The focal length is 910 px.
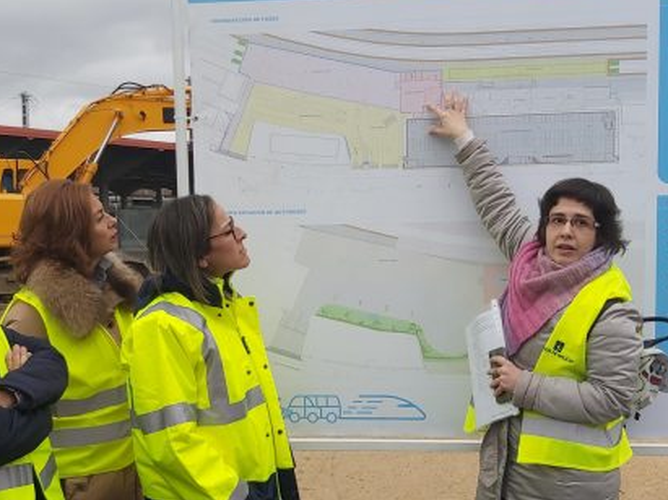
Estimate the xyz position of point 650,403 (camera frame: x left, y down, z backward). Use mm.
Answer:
(-1029, 502, -2987)

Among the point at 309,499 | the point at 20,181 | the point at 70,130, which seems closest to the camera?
the point at 309,499

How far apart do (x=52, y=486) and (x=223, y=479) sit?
19.7 inches

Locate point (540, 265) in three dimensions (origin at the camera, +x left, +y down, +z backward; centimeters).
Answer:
(-64, 5, -289)

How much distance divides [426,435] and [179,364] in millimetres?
993

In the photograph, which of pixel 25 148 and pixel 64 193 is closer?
pixel 64 193

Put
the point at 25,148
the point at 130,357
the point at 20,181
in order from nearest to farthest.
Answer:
the point at 130,357
the point at 20,181
the point at 25,148

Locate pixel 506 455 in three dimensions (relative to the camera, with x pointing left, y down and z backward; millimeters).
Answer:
(-558, 667, -2942)

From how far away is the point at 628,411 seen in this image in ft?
9.13

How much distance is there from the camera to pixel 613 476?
9.34ft

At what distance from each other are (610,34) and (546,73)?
0.75ft

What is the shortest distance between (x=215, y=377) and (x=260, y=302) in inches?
20.8

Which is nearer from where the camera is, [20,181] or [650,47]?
[650,47]

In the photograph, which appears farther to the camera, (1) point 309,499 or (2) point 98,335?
(1) point 309,499

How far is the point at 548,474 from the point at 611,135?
3.67 ft

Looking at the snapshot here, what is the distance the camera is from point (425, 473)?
6.62 m

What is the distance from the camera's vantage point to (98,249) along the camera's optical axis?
3092 mm

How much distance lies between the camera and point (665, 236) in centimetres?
305

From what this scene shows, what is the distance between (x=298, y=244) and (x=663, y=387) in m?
1.30

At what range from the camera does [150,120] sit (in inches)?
526

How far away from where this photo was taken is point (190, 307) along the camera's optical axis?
9.11ft

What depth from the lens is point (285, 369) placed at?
10.6 ft

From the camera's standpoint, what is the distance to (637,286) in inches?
121
